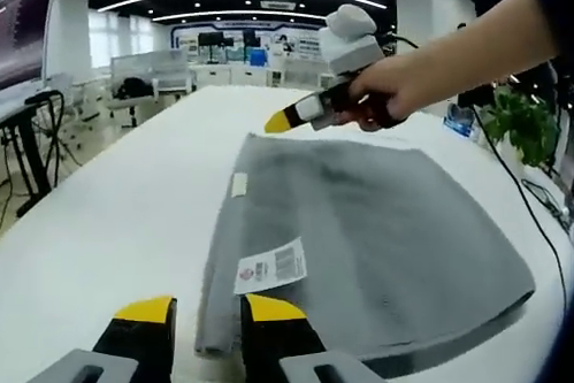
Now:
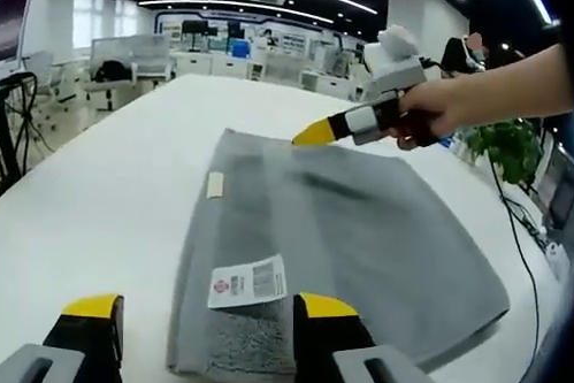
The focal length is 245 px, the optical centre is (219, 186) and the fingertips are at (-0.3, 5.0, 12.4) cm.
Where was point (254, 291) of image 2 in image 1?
[277, 275]
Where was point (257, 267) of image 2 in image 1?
[278, 253]
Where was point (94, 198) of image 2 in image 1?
[124, 204]
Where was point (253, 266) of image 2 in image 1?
[275, 252]
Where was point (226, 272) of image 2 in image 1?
[251, 260]
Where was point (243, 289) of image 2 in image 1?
[266, 274]
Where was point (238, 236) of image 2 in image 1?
[262, 228]
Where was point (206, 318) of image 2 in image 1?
[233, 303]
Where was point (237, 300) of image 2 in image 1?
[261, 285]
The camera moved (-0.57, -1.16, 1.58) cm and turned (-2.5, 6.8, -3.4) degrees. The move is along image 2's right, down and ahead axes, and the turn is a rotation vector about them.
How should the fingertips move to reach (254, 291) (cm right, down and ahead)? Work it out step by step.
Match in image 1: (277, 275)
Lens distortion: too large to triangulate
Depth ≈ 13.4 cm
Right of the camera ≈ 2.1 cm
Down from the camera ≈ 6.2 cm
Offset = (right, down, depth) - fingertips = (2.1, 6.2, 13.4) - (-0.3, 5.0, 12.4) = (2.4, 1.2, 1.0) cm
Between the fingers? maybe
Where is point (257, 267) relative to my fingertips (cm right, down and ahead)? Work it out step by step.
Match in image 1: (278, 253)
Lens distortion: small
Corrected for the turn = (278, 253) rotated by (2.5, -6.8, 3.4) degrees = (244, 243)
Shift in y = 243 - 267 = -24 px
Pixels from centre = 243 - 186 = 57 px
Depth = (focal length × move down - pixels from centre × move ahead) / shift = (245 × (-1.16) - 57 × 1.58) / (-24) = (-284.2 - 90.06) / (-24) = -374.26 / (-24) = 15.6 cm
Right of the camera ≈ 2.5 cm
Down from the camera ≈ 5.4 cm
Offset = (right, down, depth) - fingertips = (2.5, 5.4, 15.6) - (-0.3, 5.0, 12.4) = (2.8, 0.4, 3.2) cm
Between the fingers? no
